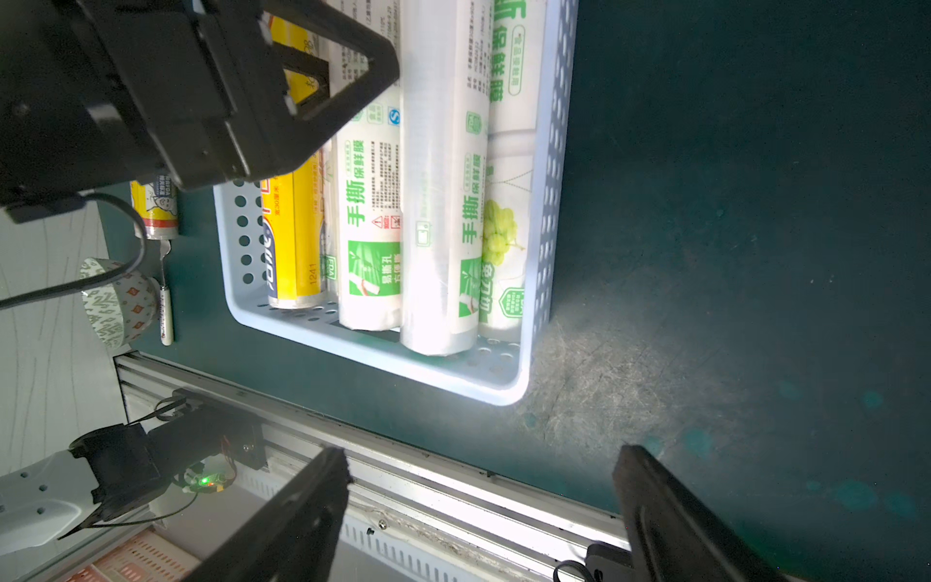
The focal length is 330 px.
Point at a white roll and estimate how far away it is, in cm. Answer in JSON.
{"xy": [444, 29], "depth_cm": 15.3}
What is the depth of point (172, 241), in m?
0.444
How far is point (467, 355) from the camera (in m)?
0.199
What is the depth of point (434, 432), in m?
0.305
